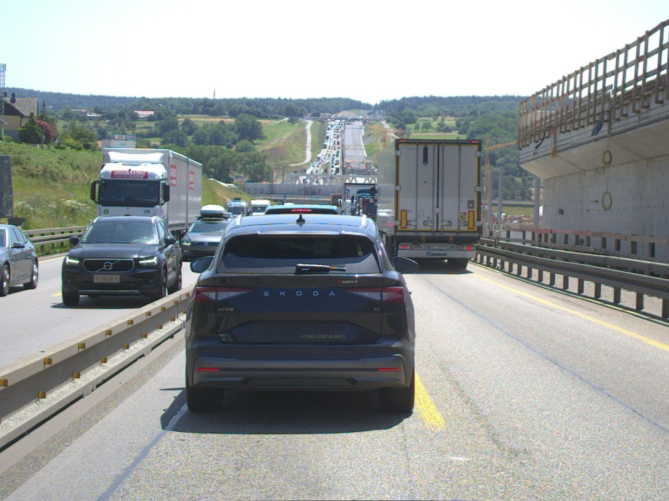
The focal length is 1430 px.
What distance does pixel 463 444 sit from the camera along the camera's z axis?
10052 millimetres

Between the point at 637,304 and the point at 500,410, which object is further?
the point at 637,304

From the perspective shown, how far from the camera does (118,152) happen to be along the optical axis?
56812 millimetres

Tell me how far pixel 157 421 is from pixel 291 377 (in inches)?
52.4

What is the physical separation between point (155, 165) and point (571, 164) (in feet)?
52.7

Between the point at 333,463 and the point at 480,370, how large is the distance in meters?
5.98

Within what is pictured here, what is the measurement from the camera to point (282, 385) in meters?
10.4

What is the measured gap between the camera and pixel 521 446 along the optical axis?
9.98m

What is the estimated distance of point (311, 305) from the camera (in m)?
10.4

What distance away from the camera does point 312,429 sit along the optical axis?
1070 centimetres

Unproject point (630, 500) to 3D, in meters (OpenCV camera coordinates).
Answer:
(1.68, 1.41, 8.11)

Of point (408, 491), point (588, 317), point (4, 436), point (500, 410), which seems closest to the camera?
point (408, 491)

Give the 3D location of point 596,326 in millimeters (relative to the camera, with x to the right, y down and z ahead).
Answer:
(3962, 1145, 21675)

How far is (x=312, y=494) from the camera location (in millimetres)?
8264

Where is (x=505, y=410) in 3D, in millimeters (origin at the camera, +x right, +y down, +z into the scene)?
(1430, 1327, 11959)

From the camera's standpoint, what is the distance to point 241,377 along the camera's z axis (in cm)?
1036

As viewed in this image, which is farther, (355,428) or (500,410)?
(500,410)

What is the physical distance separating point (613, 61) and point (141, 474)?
121 ft

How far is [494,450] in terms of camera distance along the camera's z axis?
32.4 ft

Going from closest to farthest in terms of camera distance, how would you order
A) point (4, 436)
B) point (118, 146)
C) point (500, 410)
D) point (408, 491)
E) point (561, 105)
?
point (408, 491)
point (4, 436)
point (500, 410)
point (561, 105)
point (118, 146)

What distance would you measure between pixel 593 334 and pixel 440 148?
23256 mm

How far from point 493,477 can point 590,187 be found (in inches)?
1815
